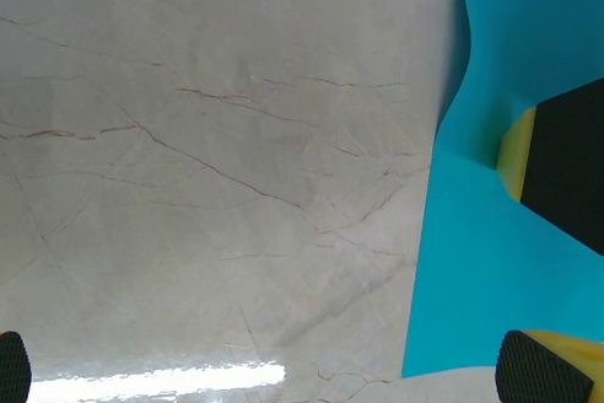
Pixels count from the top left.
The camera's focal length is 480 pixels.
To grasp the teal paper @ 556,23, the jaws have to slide right.
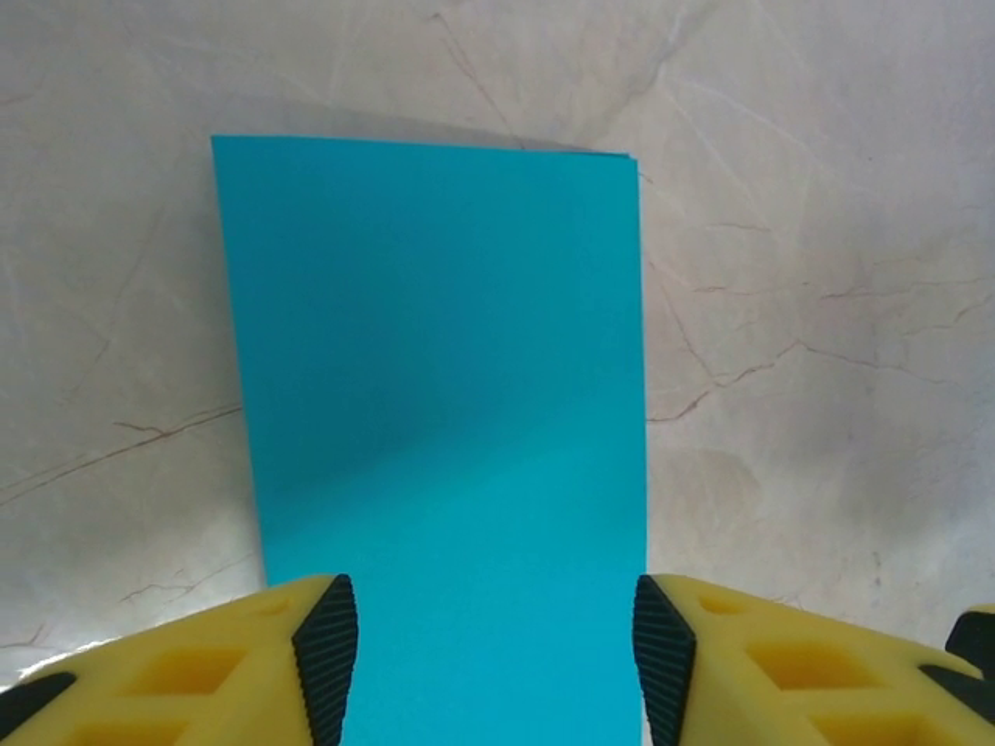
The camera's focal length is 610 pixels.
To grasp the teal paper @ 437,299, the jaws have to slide left.
